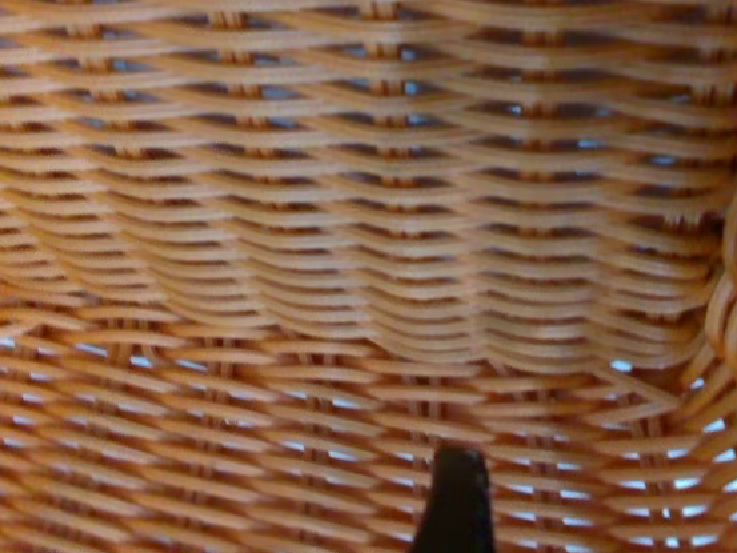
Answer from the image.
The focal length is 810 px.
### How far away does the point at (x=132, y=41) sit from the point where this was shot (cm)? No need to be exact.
About 16 cm.

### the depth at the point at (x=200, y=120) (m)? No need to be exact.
About 0.17 m.

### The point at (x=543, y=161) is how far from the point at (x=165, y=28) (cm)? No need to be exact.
About 8 cm.

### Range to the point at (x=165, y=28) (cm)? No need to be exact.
About 16 cm.

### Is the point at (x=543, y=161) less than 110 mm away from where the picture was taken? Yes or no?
No.

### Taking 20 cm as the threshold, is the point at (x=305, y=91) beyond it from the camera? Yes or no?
No.

